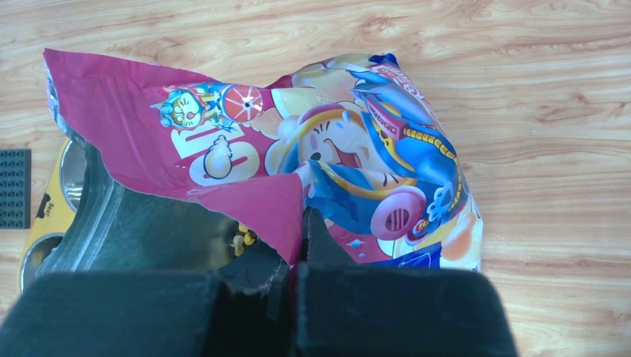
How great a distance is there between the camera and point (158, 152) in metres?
0.138

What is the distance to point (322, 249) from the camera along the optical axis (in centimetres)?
9.1

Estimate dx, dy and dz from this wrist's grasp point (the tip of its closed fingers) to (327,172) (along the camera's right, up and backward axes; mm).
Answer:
(13, 20, -2)

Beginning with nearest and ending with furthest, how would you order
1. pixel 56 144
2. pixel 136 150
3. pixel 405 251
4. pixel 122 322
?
pixel 122 322 < pixel 136 150 < pixel 405 251 < pixel 56 144

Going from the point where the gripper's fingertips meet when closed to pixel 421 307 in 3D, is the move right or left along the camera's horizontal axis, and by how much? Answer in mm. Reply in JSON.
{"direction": "right", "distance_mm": 17}

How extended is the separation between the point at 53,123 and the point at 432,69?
576 mm

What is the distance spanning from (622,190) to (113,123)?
47.3cm

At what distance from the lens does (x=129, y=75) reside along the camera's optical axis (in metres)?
0.150

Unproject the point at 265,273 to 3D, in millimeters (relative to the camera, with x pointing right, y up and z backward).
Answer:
(-11, -23, -74)

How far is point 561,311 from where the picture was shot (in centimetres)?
35.4

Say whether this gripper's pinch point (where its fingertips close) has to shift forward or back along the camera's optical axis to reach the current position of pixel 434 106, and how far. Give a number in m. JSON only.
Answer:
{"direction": "forward", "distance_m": 0.237}

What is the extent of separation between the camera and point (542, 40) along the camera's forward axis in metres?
0.362

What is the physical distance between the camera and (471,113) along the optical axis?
37.7 centimetres

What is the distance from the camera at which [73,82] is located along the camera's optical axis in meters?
0.134

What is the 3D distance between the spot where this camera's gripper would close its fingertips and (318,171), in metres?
0.022

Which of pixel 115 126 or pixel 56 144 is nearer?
pixel 115 126

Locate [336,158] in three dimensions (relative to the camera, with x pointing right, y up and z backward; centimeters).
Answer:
(1.2, 0.9, -16.1)

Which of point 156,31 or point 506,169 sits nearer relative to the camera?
point 506,169

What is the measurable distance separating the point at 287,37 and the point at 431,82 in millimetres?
197

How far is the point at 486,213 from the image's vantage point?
1.217 ft

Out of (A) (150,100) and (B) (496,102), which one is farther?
(B) (496,102)

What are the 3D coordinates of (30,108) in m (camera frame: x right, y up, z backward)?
(-0.461, 0.112, -0.516)

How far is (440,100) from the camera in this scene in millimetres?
385

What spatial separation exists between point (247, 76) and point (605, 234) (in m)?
0.466

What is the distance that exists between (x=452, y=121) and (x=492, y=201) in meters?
0.105

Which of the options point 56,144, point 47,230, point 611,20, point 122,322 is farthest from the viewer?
point 56,144

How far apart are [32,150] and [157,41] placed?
0.280 meters
